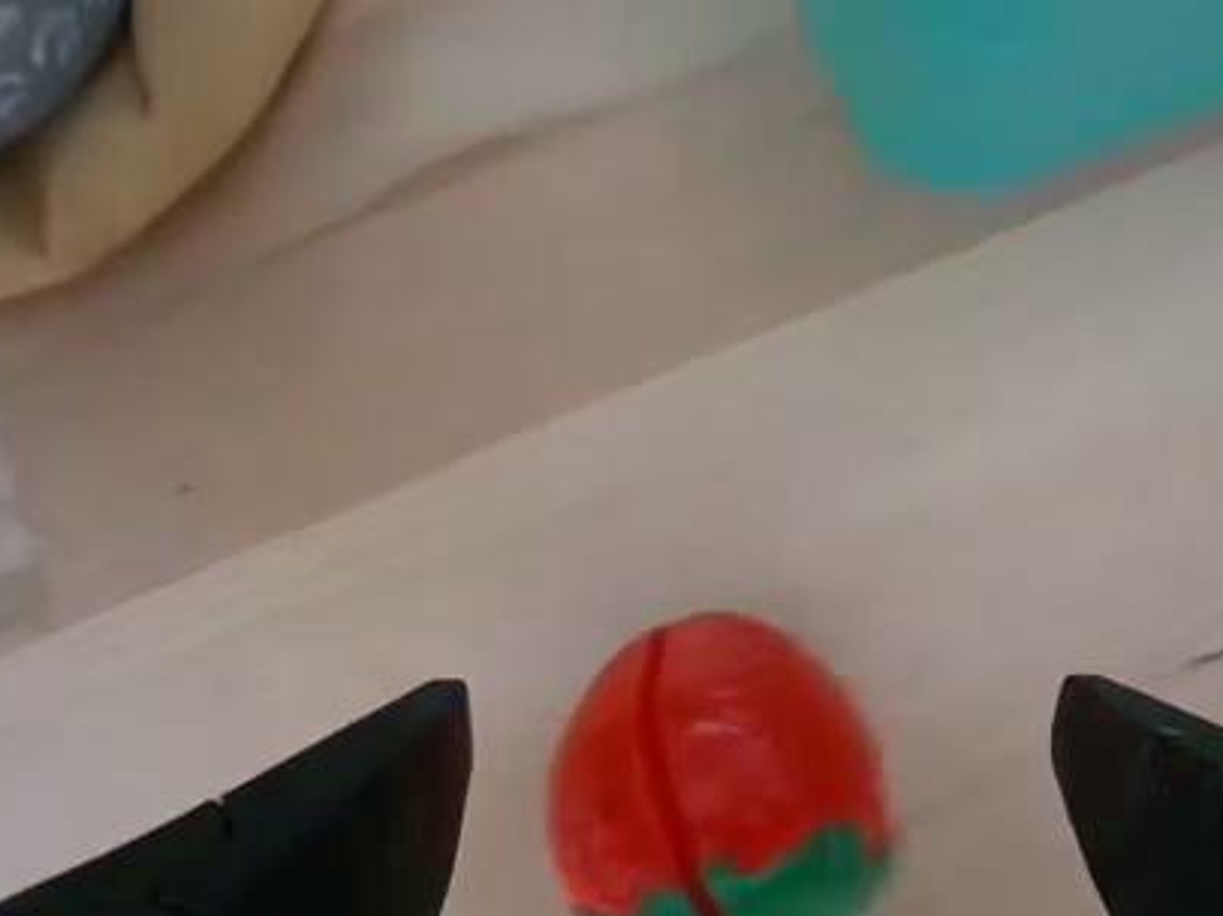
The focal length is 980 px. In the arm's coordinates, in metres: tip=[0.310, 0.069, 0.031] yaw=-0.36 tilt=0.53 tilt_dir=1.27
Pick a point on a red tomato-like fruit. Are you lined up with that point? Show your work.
Red tomato-like fruit: pixel (715, 799)
Going straight down, the gripper lands at: (736, 722)
Error right in the picture ≈ -0.003 m
Error up in the picture ≈ -0.010 m
Picture right, in the arm's axes = (cos(yaw), sin(yaw)) = (cos(-0.36), sin(-0.36)) = (0.936, -0.352)
Picture up, in the arm's axes = (-sin(yaw), cos(yaw)) = (0.352, 0.936)
Move = error right × picture right + error up × picture up = -0.003 × (0.936, -0.352) + (-0.010) × (0.352, 0.936) = (-0.006, -0.008) m
New position = tip + move = (0.310, 0.069) + (-0.006, -0.008) = (0.304, 0.061) m
Distance to move = √((-0.006)² + (-0.008)²) = 0.010 m
Lined up (within 0.02 m)? 0.010 < 0.02, so yes
